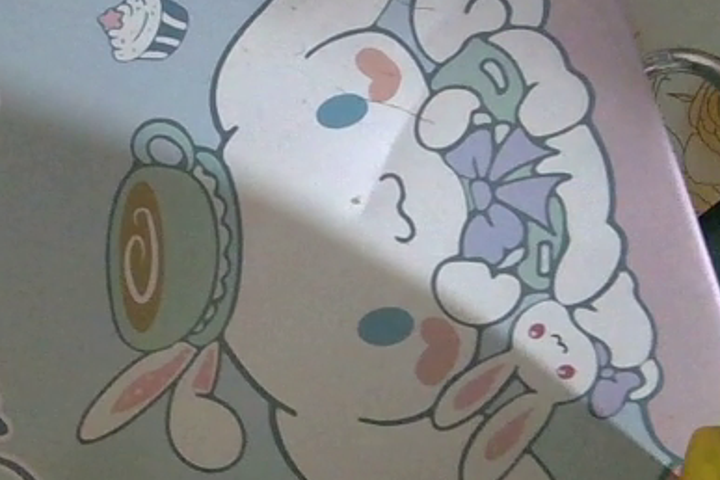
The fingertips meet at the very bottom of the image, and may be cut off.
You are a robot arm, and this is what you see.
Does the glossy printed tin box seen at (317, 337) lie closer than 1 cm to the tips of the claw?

no

